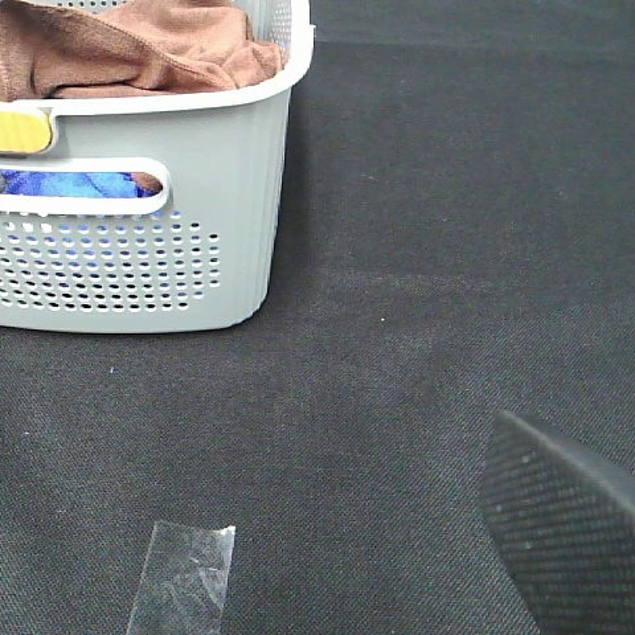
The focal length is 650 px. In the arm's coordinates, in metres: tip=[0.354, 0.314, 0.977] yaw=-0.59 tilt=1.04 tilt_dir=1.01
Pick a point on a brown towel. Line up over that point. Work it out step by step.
Brown towel: pixel (119, 50)
Where the gripper would land: below the picture
Offset right in the picture ~ -0.083 m
Offset up in the picture ~ 0.381 m
Picture right, in the arm's axes = (cos(yaw), sin(yaw)) = (cos(-0.59), sin(-0.59)) = (0.831, -0.556)
Picture up, in the arm's axes = (-sin(yaw), cos(yaw)) = (0.556, 0.831)
Move = offset right * picture right + offset up * picture up = -0.083 * (0.831, -0.556) + 0.381 * (0.556, 0.831) = (0.143, 0.363) m
Target = tip + move = (0.354, 0.314) + (0.143, 0.363) = (0.497, 0.677) m
Distance to move = sqrt(0.143**2 + 0.363**2) = 0.390 m
Lined up already (within 0.02 m)? 0.390 >= 0.02, so no
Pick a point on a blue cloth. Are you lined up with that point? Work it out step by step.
Blue cloth: pixel (66, 185)
Where the gripper would land: below the picture
Offset right in the picture ~ -0.096 m
Offset up in the picture ~ 0.227 m
Picture right, in the arm's axes = (cos(yaw), sin(yaw)) = (cos(-0.59), sin(-0.59)) = (0.831, -0.556)
Picture up, in the arm's axes = (-sin(yaw), cos(yaw)) = (0.556, 0.831)
Move = offset right * picture right + offset up * picture up = -0.096 * (0.831, -0.556) + 0.227 * (0.556, 0.831) = (0.046, 0.242) m
Target = tip + move = (0.354, 0.314) + (0.046, 0.242) = (0.400, 0.556) m
Distance to move = sqrt(0.046**2 + 0.242**2) = 0.246 m
Lined up (within 0.02 m)? 0.246 >= 0.02, so no
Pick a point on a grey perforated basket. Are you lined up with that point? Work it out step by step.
Grey perforated basket: pixel (101, 265)
Where the gripper would land: below the picture
Offset right in the picture ~ -0.077 m
Offset up in the picture ~ 0.196 m
Picture right, in the arm's axes = (cos(yaw), sin(yaw)) = (cos(-0.59), sin(-0.59)) = (0.831, -0.556)
Picture up, in the arm's axes = (-sin(yaw), cos(yaw)) = (0.556, 0.831)
Move = offset right * picture right + offset up * picture up = -0.077 * (0.831, -0.556) + 0.196 * (0.556, 0.831) = (0.045, 0.206) m
Target = tip + move = (0.354, 0.314) + (0.045, 0.206) = (0.399, 0.520) m
Distance to move = sqrt(0.045**2 + 0.206**2) = 0.211 m
Lined up (within 0.02 m)? 0.211 >= 0.02, so no
